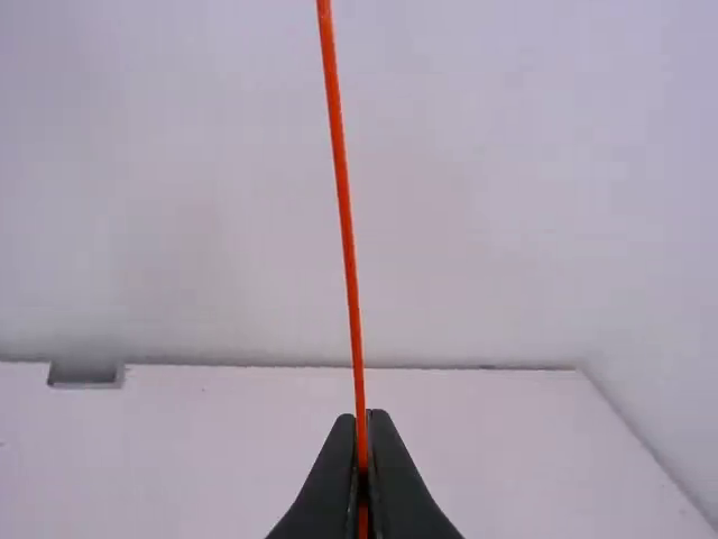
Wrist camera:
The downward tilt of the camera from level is 30 deg.
